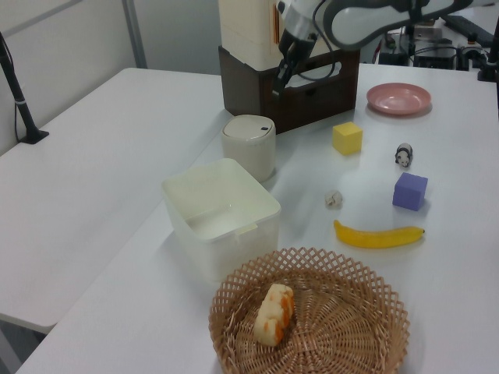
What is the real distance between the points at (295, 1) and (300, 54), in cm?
10.9
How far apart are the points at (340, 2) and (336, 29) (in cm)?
4.5
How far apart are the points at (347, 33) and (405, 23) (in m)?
0.102
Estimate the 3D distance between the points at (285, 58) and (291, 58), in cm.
1.3
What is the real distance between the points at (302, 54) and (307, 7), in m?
0.109
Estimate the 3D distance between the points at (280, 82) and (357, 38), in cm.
23.3
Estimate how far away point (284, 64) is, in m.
1.051
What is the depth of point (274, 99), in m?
1.136
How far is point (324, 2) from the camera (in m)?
0.934
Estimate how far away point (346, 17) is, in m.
0.847
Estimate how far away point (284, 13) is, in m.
1.013
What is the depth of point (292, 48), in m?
1.019
